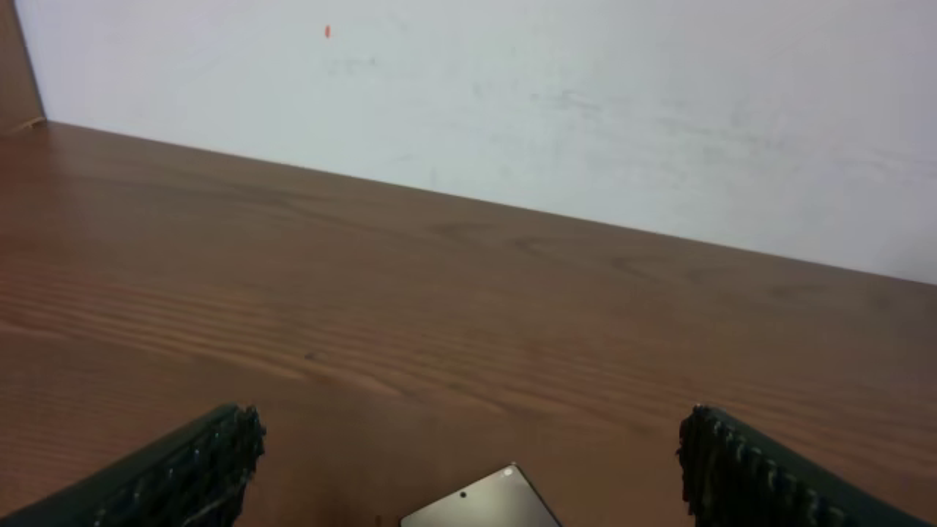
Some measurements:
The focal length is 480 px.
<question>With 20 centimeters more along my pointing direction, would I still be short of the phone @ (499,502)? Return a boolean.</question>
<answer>False</answer>
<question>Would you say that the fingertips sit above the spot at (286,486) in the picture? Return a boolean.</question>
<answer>True</answer>
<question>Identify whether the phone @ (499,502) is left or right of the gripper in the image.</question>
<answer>Right</answer>
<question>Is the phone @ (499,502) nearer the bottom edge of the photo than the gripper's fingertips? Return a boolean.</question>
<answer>True</answer>
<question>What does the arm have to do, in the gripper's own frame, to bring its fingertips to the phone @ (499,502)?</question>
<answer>1.5 centimeters to the right, 15.5 centimeters down and 10.1 centimeters forward</answer>
